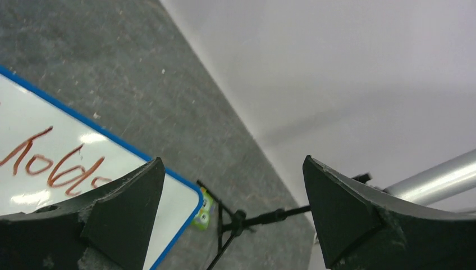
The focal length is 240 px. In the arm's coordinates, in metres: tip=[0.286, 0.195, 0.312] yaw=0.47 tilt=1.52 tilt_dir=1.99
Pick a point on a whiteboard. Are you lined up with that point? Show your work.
Whiteboard: at (58, 148)
Spot straight below the gripper: (82, 240)
Gap right in the picture: about -0.077 m
Gap up in the picture: about 0.049 m
Picture right, in the arm's axes = (cos(yaw), sin(yaw)) = (cos(0.47), sin(0.47)) = (0.892, 0.453)
Picture up, in the arm's axes = (-sin(yaw), cos(yaw)) = (-0.453, 0.892)
Move = gap right * picture right + gap up * picture up = -0.077 * (0.892, 0.453) + 0.049 * (-0.453, 0.892) = (-0.091, 0.009) m
Target = tip + move = (0.286, 0.195) + (-0.091, 0.009) = (0.195, 0.204) m
Distance to move = sqrt((-0.091)^2 + 0.009^2) = 0.091 m
Lined up (within 0.02 m)? 0.091 >= 0.02, so no
